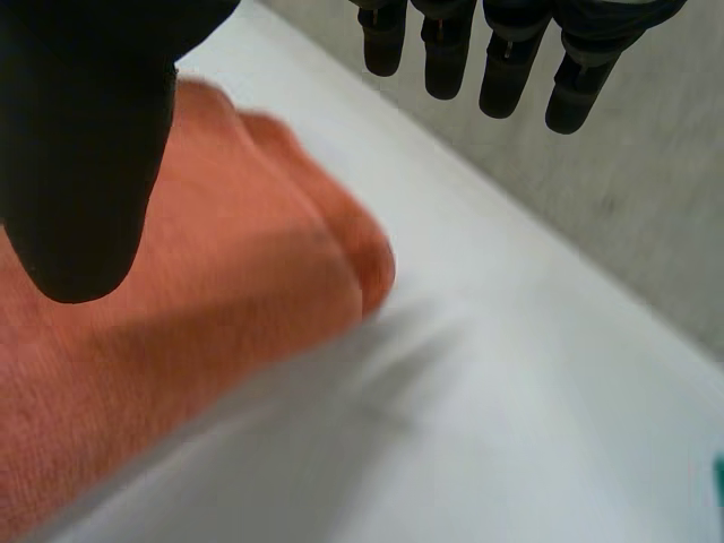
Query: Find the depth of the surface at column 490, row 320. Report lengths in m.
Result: 0.335
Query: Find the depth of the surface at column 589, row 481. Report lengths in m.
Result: 0.252
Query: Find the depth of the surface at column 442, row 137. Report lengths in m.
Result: 0.711
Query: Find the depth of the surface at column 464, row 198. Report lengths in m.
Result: 0.537
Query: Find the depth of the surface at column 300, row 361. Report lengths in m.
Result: 0.222
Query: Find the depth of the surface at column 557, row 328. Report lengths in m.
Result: 0.382
